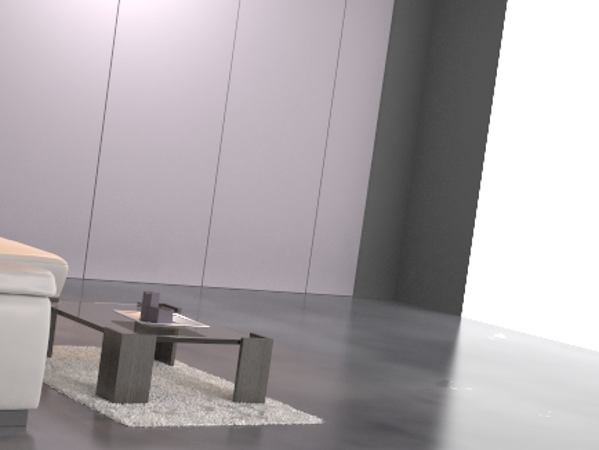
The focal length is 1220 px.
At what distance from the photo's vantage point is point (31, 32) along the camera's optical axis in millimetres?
8424

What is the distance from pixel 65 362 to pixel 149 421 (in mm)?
1072

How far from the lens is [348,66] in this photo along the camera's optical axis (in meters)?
10.0

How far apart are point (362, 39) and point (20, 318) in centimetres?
645

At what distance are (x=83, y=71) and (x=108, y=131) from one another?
470 mm

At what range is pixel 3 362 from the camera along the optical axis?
4.04 m

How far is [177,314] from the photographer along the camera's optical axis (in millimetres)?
5312

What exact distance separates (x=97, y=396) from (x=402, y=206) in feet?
20.1

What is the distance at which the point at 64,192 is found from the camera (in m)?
8.70

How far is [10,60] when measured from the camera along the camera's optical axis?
8367 millimetres

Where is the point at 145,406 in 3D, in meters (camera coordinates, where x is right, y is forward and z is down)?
(-0.59, 4.69, 0.70)

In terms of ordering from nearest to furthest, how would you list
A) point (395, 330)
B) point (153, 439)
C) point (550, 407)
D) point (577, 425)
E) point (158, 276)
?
point (153, 439), point (577, 425), point (550, 407), point (395, 330), point (158, 276)

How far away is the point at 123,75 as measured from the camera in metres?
8.86

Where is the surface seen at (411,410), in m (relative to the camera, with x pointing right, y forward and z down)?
(0.50, 5.41, 0.83)

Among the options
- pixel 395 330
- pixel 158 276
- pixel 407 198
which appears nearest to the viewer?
pixel 395 330

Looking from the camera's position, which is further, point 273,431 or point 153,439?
point 273,431

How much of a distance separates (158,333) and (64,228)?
407 centimetres

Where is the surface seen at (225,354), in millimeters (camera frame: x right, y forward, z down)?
(-379, 6302, 665)

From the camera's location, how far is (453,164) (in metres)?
10.2

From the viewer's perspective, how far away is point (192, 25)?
914 centimetres

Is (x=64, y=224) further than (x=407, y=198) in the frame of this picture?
No

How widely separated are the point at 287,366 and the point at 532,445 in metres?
1.57

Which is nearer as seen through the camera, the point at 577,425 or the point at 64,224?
the point at 577,425
